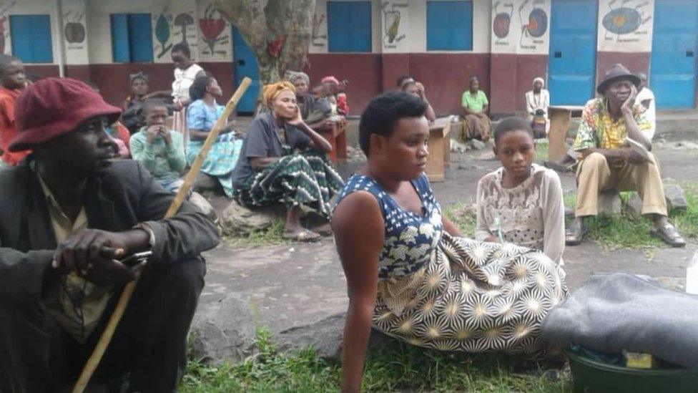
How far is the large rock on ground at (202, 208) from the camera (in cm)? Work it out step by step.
Edges: (190, 193), (217, 218)
True size ~ 34.7 cm
Apparent size = sqrt((217 - 190)**2 + (218 - 193)**2) = 37 px
Focal length ~ 750 px
Distance = focal length * true size / apparent size = 750 * 34.7 / 37 = 703.4 cm
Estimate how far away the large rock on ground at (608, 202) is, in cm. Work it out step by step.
Edges: (610, 190), (610, 217)
True size ~ 22.3 cm
Apparent size = 217 - 190 = 27 px
Distance = focal length * true size / apparent size = 750 * 22.3 / 27 = 619.4 cm
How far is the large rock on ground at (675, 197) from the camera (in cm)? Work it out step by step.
Edges: (676, 184), (676, 210)
True size ~ 22.6 cm
Apparent size = 210 - 184 = 26 px
Distance = focal length * true size / apparent size = 750 * 22.6 / 26 = 651.9 cm
